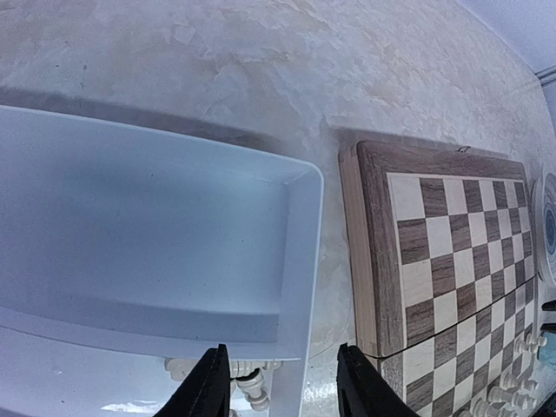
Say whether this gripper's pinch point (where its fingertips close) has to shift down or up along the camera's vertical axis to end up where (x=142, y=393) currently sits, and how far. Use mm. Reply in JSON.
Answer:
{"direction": "down", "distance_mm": 52}

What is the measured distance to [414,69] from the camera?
0.27 m

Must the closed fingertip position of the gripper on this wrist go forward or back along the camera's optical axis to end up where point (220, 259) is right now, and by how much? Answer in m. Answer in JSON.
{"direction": "forward", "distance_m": 0.074}

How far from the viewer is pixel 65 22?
0.487 feet

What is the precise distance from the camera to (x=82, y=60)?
152 millimetres

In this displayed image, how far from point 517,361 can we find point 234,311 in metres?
0.34

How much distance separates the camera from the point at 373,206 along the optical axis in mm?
188

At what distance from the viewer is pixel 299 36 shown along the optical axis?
22.0 cm

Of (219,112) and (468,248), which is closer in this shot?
(219,112)

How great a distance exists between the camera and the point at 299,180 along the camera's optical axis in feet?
0.58

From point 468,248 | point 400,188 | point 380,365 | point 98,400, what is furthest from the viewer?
point 468,248

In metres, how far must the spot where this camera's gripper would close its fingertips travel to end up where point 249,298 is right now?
0.08

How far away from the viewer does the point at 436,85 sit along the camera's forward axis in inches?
11.17

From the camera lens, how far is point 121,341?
0.14 meters

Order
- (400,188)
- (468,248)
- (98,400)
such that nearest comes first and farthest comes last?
1. (98,400)
2. (400,188)
3. (468,248)

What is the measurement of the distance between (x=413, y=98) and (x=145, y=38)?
0.24 m

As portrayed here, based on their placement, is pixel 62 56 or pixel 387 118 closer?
pixel 62 56

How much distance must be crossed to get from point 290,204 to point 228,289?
0.06 metres

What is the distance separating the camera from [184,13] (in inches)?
7.25

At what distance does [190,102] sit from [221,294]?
117 millimetres

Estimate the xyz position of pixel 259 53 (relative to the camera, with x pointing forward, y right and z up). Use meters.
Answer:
(0.202, -0.014, 0.112)

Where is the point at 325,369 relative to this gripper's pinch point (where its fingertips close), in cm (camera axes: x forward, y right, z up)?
(9.2, 3.0, -5.7)

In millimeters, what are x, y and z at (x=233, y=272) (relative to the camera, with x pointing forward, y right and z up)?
(170, -26, -36)

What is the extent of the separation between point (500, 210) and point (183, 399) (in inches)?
12.65

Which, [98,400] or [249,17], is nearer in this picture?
[98,400]

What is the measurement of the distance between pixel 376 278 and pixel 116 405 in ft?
0.57

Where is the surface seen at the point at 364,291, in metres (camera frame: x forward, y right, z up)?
(0.190, 0.055, -0.054)
